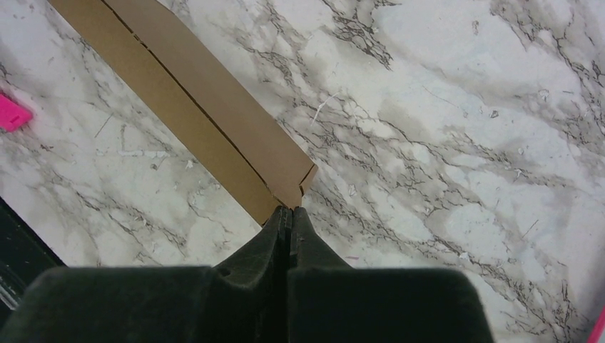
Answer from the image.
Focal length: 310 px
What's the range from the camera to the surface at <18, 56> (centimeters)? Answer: I'd say 30.8 centimeters.
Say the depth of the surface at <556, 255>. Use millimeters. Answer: I'd estimate 285 millimeters.
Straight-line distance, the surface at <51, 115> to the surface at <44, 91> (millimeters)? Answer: It's about 25 millimeters.
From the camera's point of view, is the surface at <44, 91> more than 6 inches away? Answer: Yes.
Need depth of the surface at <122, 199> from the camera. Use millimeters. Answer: Maybe 313 millimeters.
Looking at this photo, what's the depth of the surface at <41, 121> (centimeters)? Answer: Looks like 31.3 centimeters.
